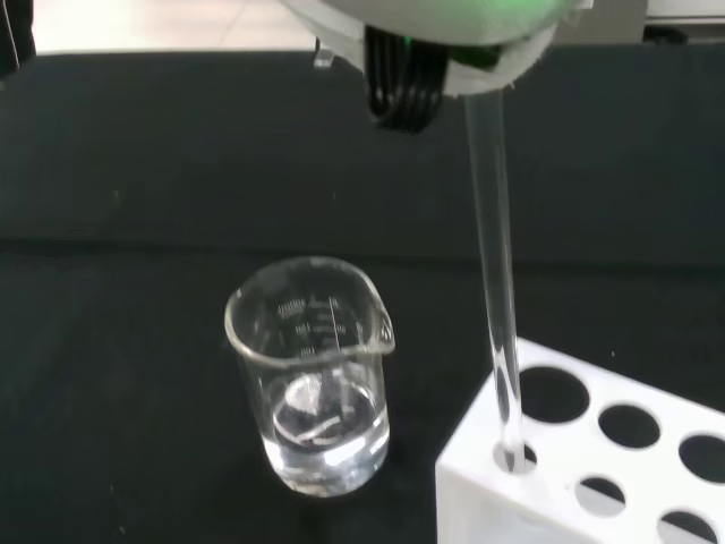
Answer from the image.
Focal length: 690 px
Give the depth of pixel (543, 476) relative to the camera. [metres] Depth: 0.242 m.
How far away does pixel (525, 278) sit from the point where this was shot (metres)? Its depth is about 0.448 m.
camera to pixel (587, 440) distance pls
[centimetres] 25.2 cm or so.
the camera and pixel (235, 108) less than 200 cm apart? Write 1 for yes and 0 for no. 1
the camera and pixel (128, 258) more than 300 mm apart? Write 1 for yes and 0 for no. 1
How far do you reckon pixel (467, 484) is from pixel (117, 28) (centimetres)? About 283.3 cm apart.
